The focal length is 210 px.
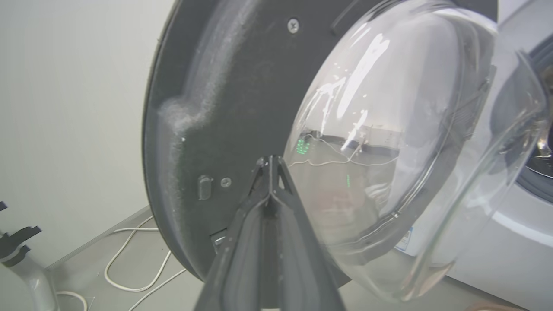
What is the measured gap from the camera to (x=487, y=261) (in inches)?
17.60

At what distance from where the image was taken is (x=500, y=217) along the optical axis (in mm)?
407

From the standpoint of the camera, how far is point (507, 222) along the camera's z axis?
401 mm

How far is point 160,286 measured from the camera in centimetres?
61.7

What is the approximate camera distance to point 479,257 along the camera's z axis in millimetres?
456

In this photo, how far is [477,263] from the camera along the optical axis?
46.5 centimetres

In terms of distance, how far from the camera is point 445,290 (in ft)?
1.730

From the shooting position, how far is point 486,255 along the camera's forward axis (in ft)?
1.455
